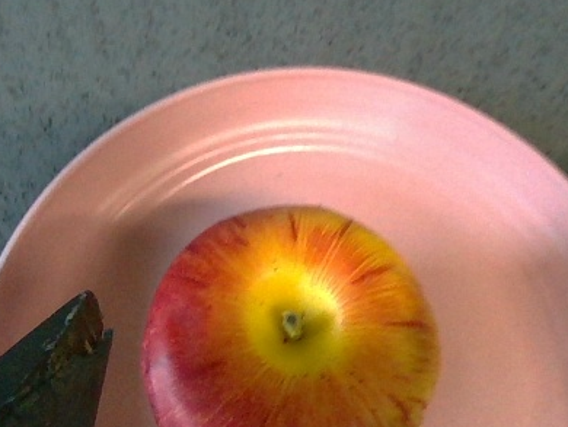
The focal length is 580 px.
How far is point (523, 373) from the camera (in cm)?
18.2
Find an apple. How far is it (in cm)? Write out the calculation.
Pixel: (292, 356)
Edges: (155, 297), (423, 419)
Size in the image = √((423 − 155)² + (419 − 297)²) = 294 px
Physical size ≈ 6.3 cm
Depth = focal length × physical size / size in the image = 580 × 6.3 / 294 = 12.4 cm
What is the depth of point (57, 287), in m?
0.175
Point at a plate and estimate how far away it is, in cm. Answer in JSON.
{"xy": [474, 258], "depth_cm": 20.0}
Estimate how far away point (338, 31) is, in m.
0.266
